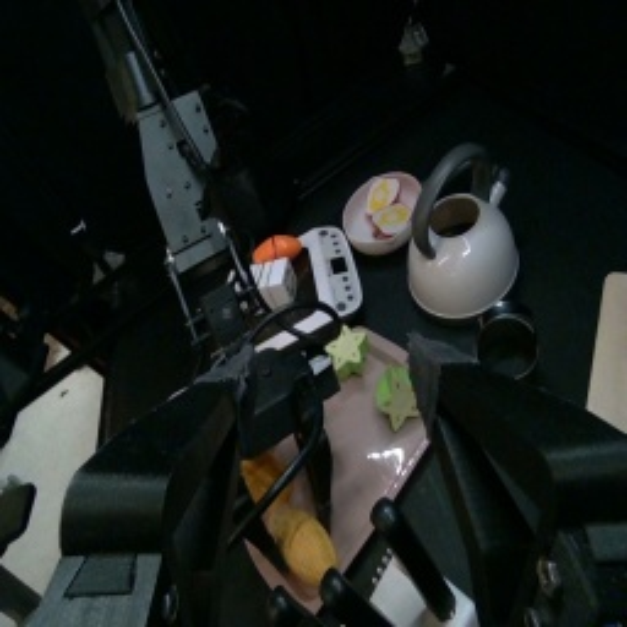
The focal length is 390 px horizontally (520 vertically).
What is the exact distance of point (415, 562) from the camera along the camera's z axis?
6.99 inches

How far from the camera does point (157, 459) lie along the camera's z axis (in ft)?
0.26

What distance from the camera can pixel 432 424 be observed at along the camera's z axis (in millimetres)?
128

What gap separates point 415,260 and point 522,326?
0.444ft

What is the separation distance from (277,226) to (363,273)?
0.19 m

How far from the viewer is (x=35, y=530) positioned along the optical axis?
1486 millimetres

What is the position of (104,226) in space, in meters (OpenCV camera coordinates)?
(-0.420, -0.133, 0.767)

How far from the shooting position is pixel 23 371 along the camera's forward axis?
0.69m

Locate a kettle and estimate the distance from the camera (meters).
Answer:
(459,246), 0.408 meters

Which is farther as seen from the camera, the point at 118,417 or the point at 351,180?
the point at 351,180

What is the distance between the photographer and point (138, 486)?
0.07 meters

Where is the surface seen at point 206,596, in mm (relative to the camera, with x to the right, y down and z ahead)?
(-27, 55, 99)

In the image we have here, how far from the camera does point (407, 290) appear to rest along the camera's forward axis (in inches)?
19.28

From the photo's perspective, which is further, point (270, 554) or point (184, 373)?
point (184, 373)

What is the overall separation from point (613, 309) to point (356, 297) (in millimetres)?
261

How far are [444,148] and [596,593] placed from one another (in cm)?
63.1

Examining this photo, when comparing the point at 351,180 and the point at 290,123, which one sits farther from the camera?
the point at 290,123

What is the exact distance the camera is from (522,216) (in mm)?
474
